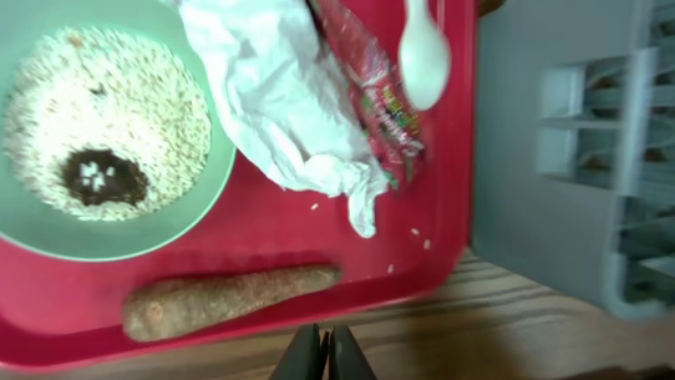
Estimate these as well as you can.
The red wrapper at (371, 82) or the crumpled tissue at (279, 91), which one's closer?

The crumpled tissue

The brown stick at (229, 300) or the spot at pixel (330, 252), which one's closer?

The brown stick at (229, 300)

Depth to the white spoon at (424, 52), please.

9.6in

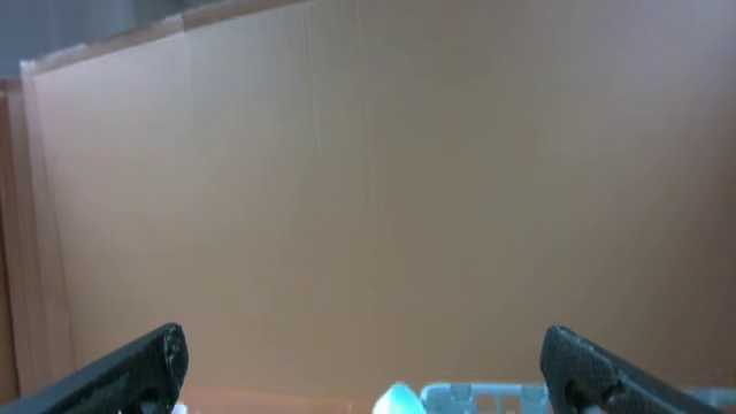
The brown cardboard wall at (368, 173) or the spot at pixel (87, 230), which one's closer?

The brown cardboard wall at (368, 173)

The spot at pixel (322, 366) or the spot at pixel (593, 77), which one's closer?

The spot at pixel (593, 77)

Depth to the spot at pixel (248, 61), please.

27.6in

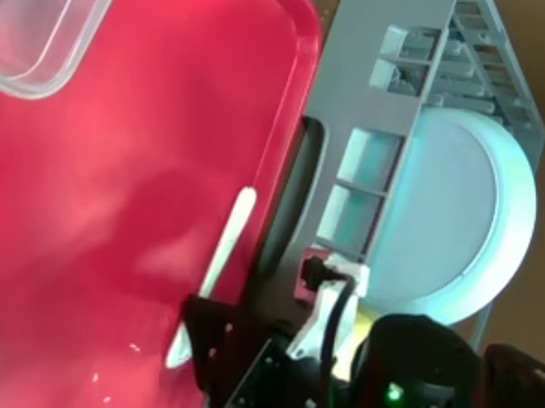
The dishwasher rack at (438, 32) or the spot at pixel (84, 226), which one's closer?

The spot at pixel (84, 226)

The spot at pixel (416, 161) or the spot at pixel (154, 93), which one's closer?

The spot at pixel (154, 93)

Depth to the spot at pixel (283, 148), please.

20.0in

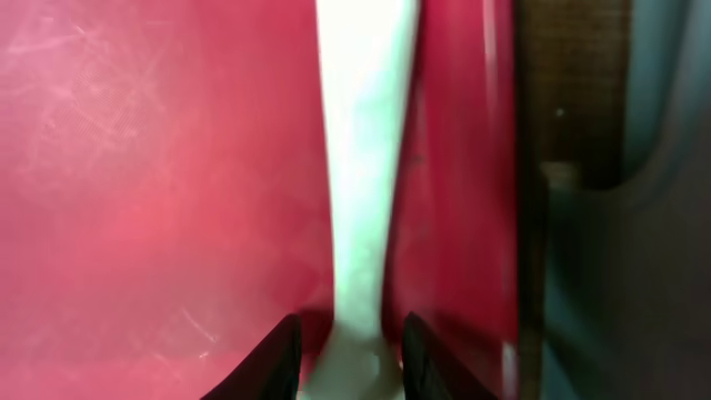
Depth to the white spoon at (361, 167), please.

3.2in

